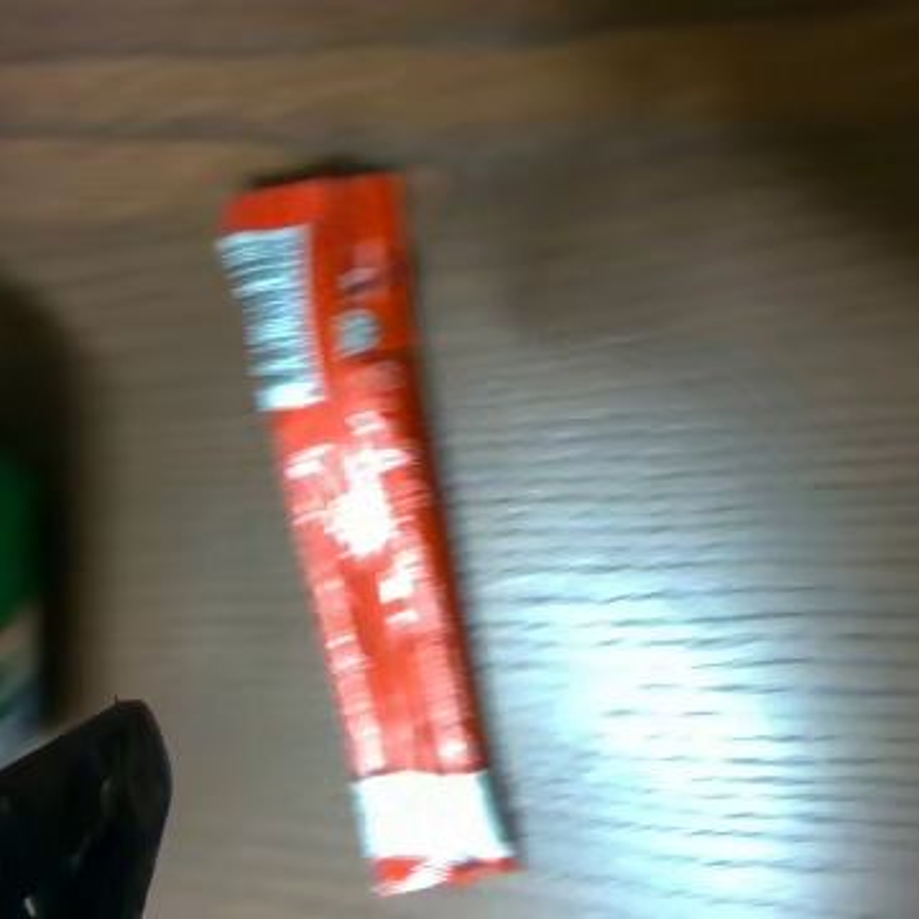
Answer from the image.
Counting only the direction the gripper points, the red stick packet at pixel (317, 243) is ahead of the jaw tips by 8.0 centimeters.
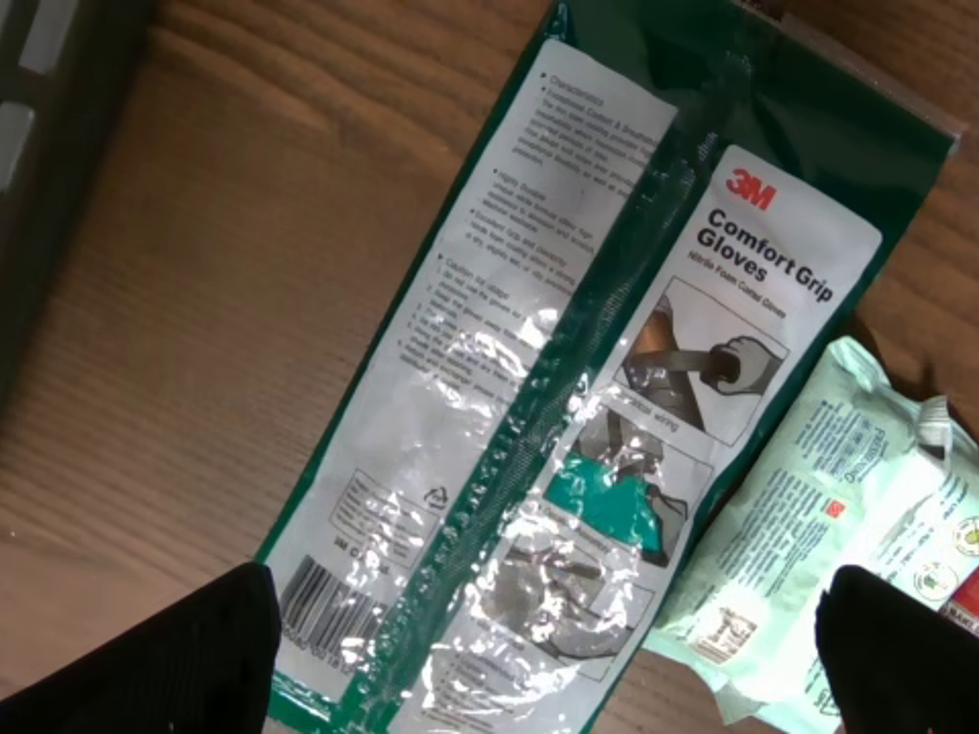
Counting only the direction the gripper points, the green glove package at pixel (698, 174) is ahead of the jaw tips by 14.6 centimeters.
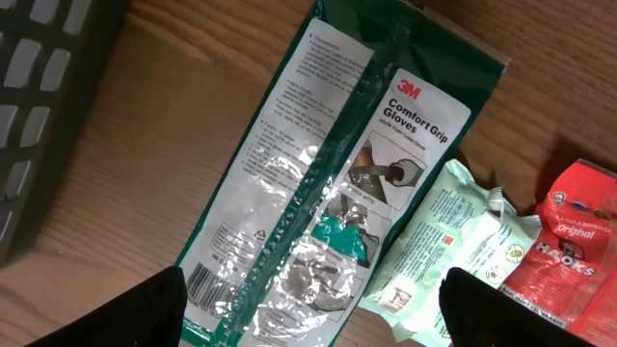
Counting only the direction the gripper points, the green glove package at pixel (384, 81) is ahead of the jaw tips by 14.6 centimeters.
